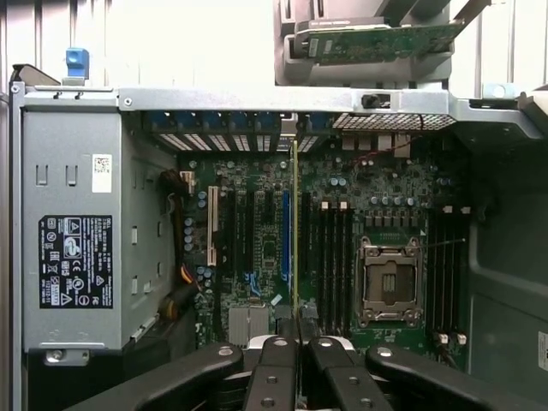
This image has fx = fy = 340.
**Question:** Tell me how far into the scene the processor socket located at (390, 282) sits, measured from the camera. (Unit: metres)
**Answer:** Roughly 0.378 m.

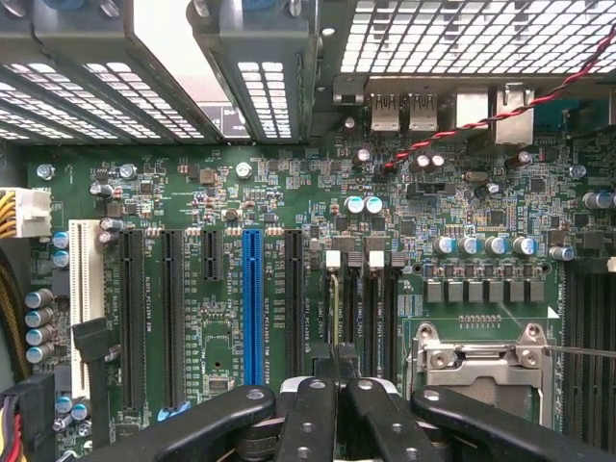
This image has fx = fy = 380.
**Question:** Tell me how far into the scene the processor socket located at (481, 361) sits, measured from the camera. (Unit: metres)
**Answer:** Roughly 0.189 m.

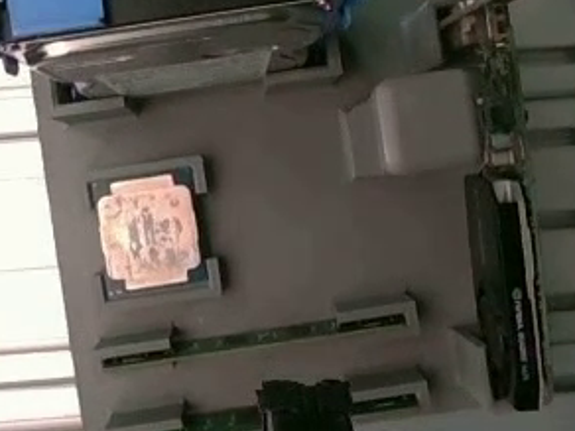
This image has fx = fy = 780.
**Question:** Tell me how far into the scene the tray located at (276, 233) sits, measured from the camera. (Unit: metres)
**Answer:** Roughly 0.363 m.

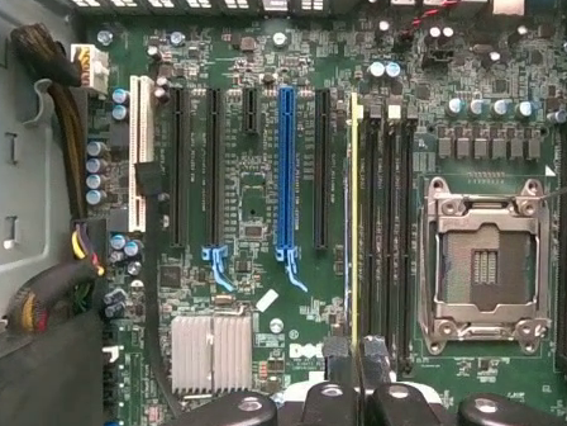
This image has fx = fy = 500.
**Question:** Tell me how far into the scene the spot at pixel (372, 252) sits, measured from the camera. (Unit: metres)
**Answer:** Roughly 0.285 m.

